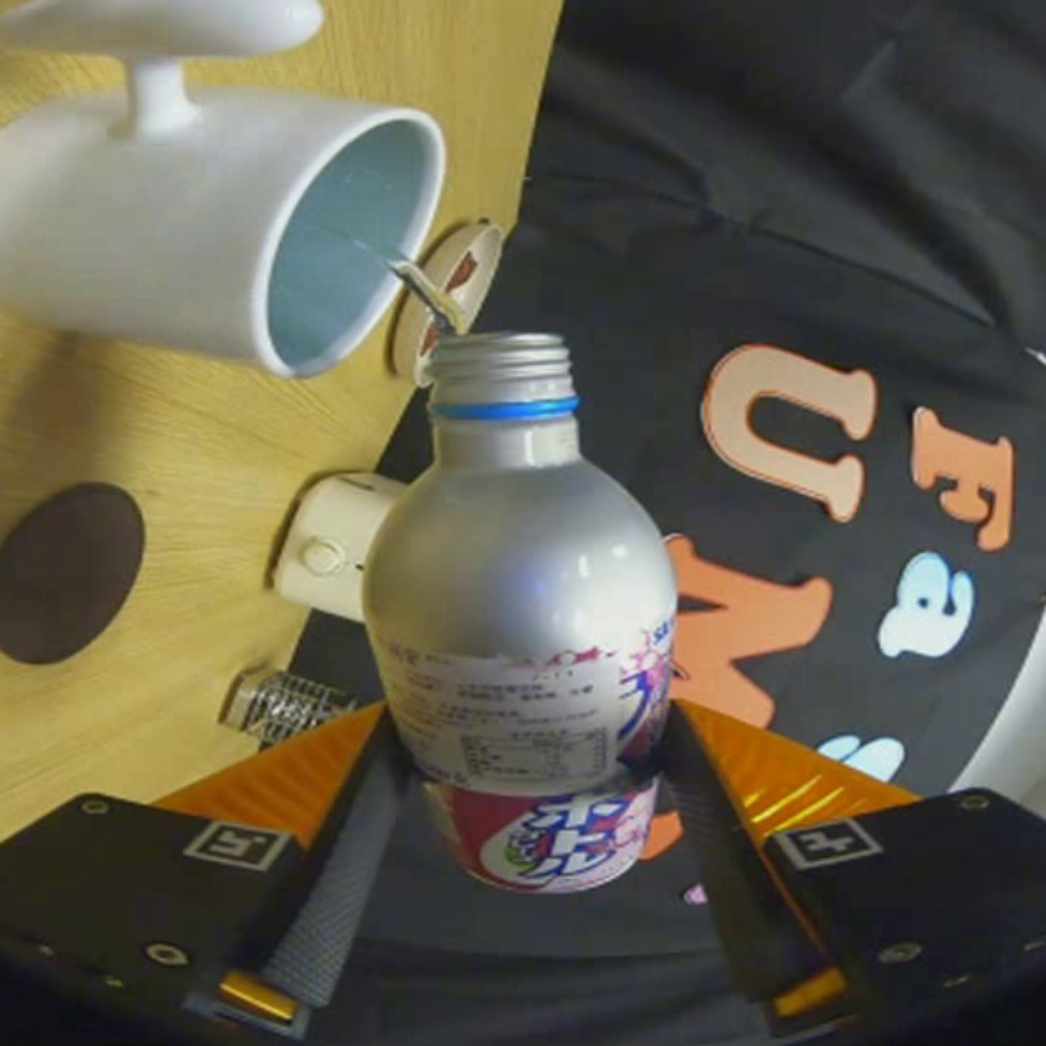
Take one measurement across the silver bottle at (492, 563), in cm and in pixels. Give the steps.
Real size ~ 5.5 cm
Endpoints: (368, 563), (668, 563)
Size in pixels = 668 - 368 = 300 px
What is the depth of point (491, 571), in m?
0.100
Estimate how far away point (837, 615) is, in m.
0.838
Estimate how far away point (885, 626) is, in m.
0.836
